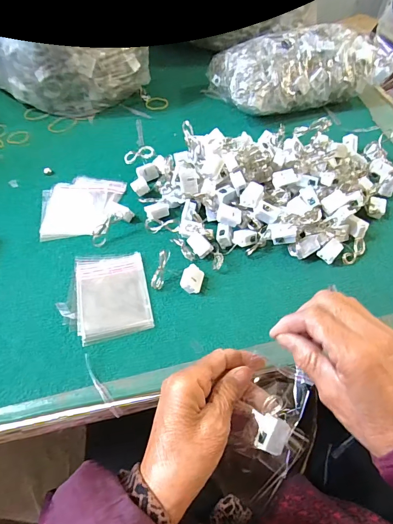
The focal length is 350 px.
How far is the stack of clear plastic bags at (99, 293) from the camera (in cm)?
36.8
